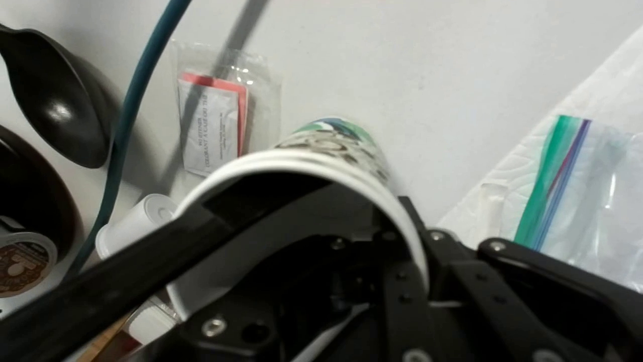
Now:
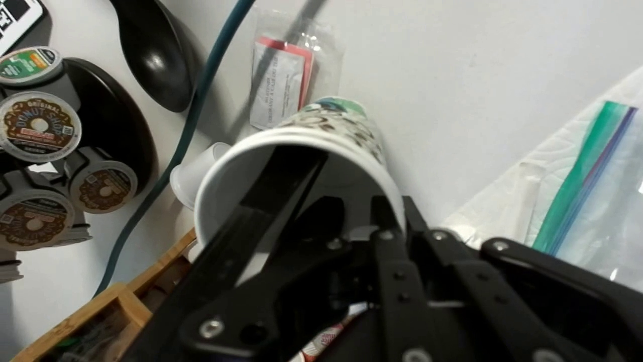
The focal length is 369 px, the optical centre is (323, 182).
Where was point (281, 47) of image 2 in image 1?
[209, 83]
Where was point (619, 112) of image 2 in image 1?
[574, 125]
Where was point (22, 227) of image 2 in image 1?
out of view
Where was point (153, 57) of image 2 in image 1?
[57, 106]
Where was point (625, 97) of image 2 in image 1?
[577, 109]
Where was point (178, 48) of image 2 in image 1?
[85, 95]
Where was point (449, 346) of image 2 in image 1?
on the gripper
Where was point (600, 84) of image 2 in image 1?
[550, 97]
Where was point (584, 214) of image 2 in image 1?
[553, 232]
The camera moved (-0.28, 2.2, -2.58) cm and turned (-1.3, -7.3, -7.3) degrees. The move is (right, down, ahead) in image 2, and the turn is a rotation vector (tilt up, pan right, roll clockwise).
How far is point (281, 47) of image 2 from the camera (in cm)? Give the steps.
Same point in image 1: (209, 83)
Lens distortion: small
With the camera's turn undone = (209, 83) rotated by (1.3, 7.3, 7.3) degrees = (272, 66)
Disparity in y = 66 − 47 = 19 px
Pixels from centre = 66 − 182 = -116 px
Depth = (focal length × move down − pixels from centre × move ahead) ÷ disparity = (369 × 2.2 − (-116) × (-2.58)) ÷ 19 = (811.8 − 299.28) ÷ 19 = 512.52 ÷ 19 = 27.0 cm
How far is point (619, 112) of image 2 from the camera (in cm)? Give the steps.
Same point in image 1: (574, 125)
Lens distortion: small
With the camera's turn undone = (574, 125) rotated by (1.3, 7.3, 7.3) degrees = (657, 149)
Disparity in x = 657 − 619 = 38 px
Pixels from centre = 657 − 323 = 334 px
Depth = (focal length × move right − pixels from centre × move ahead) ÷ disparity = (369 × (-0.28) − 334 × (-2.58)) ÷ 38 = (-103.32 − (-861.72)) ÷ 38 = 758.4 ÷ 38 = 20.0 cm
